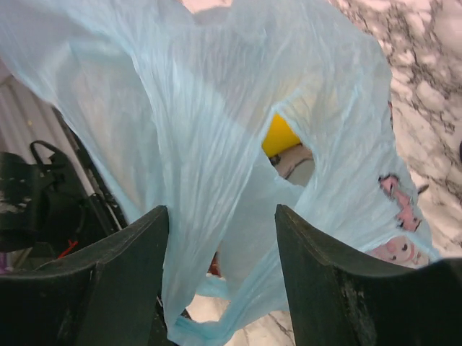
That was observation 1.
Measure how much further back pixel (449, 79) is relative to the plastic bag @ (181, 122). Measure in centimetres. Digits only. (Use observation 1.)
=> 17.0
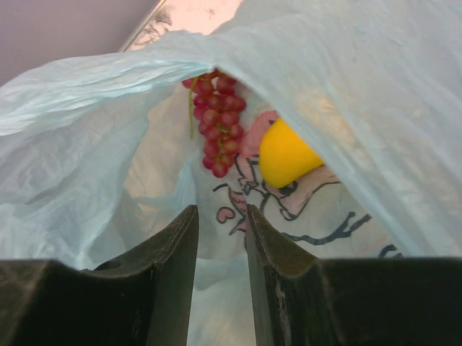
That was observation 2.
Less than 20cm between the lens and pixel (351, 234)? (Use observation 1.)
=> yes
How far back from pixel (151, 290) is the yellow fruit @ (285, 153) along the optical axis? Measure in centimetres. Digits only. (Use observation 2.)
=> 20.1
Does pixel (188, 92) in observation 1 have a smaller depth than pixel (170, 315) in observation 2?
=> no
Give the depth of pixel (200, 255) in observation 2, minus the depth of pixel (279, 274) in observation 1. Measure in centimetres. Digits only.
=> 17.2
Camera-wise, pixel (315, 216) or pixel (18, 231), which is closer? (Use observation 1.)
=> pixel (315, 216)
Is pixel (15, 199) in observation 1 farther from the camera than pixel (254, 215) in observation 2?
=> yes
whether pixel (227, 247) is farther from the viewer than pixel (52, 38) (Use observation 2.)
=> no
